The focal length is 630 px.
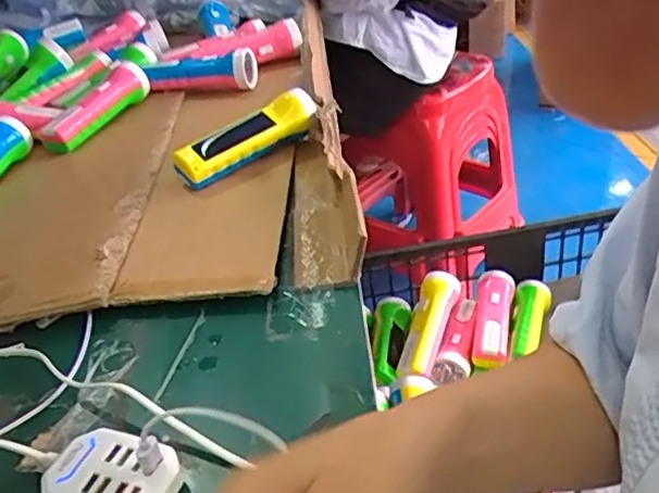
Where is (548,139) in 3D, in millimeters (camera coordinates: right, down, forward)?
(792, -387, 2277)

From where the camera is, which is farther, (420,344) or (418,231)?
(418,231)

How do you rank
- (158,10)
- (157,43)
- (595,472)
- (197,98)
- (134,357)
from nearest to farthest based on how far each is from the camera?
(595,472), (134,357), (197,98), (157,43), (158,10)

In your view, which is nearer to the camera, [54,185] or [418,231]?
[54,185]

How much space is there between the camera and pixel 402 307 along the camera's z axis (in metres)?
0.915

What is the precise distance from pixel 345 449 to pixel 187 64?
0.745 m

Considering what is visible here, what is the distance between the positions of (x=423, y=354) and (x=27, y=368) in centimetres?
48.8

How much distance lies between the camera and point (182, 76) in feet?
2.802

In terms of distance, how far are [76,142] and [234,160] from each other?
0.789 ft

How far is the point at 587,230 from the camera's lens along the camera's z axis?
0.900 metres

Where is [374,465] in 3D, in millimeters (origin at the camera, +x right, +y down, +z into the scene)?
(16, 79, 226)

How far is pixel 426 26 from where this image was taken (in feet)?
4.011

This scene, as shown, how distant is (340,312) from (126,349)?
0.535ft

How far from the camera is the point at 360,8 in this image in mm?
1171

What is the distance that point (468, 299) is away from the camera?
0.940 metres

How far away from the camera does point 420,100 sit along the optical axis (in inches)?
51.86

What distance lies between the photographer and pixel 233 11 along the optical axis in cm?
105.3

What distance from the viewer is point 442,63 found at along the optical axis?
1.304 metres

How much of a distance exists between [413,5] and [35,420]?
1024 mm

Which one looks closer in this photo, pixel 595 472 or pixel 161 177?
pixel 595 472

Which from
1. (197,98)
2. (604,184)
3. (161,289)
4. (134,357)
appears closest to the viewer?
(134,357)

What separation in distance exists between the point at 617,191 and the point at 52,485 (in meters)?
2.139

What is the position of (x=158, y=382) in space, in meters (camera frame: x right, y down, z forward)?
(-0.119, 0.095, 0.439)
